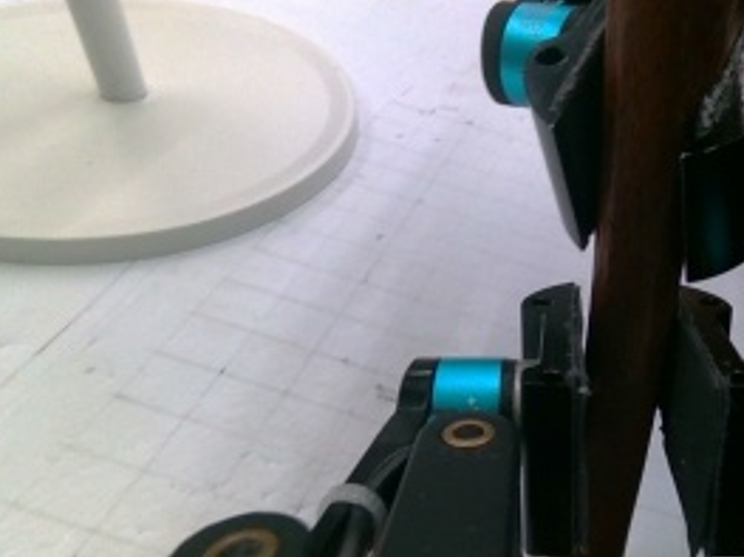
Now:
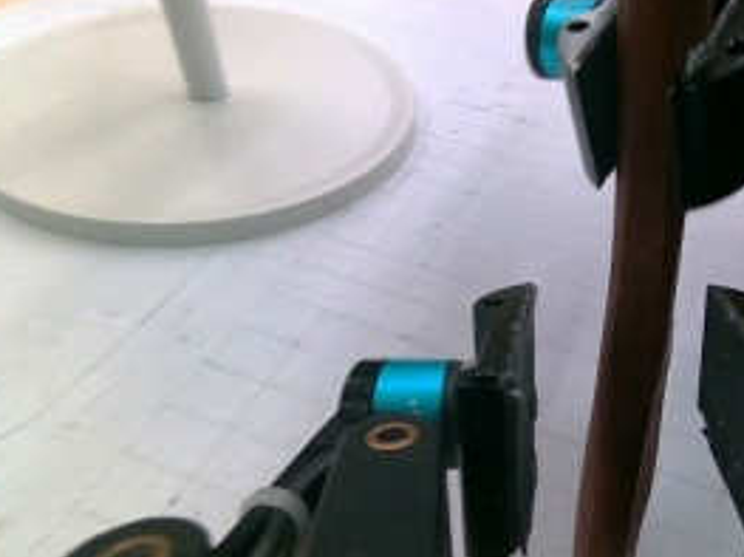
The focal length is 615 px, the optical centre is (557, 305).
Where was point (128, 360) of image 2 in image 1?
[22, 396]
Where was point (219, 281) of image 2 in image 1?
[133, 302]
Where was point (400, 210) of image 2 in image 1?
[339, 221]
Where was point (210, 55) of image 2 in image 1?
[123, 51]
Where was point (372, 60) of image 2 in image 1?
[308, 60]
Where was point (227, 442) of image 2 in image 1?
[140, 487]
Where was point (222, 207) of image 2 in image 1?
[136, 220]
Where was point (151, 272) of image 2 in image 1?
[53, 294]
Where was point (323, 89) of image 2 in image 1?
[255, 89]
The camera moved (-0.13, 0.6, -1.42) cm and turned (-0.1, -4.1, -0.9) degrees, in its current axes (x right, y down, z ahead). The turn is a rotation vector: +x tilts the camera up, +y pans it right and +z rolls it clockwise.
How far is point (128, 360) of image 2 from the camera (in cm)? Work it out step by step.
Same point in image 1: (22, 396)
Lens distortion: small
Without the rotation = (22, 396) rotated by (0.1, 4.1, 0.9) degrees = (94, 382)
Disparity in x = 94 − 128 = -34 px
Pixels from centre = 94 − 557 = -463 px
Depth = (focal length × move right − pixels from centre × move ahead) / disparity = (615 × (-0.13) − (-463) × (-1.42)) / (-34) = (-79.95 − 657.46) / (-34) = -737.41 / (-34) = 21.7 cm
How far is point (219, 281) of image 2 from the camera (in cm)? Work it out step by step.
Same point in image 1: (133, 302)
Lens distortion: small
Without the rotation = (133, 302) rotated by (0.1, 4.1, 0.9) degrees = (195, 295)
Disparity in x = 195 − 219 = -24 px
Pixels from centre = 195 − 557 = -362 px
Depth = (focal length × move right − pixels from centre × move ahead) / disparity = (615 × (-0.13) − (-362) × (-1.42)) / (-24) = (-79.95 − 514.04) / (-24) = -593.99 / (-24) = 24.7 cm
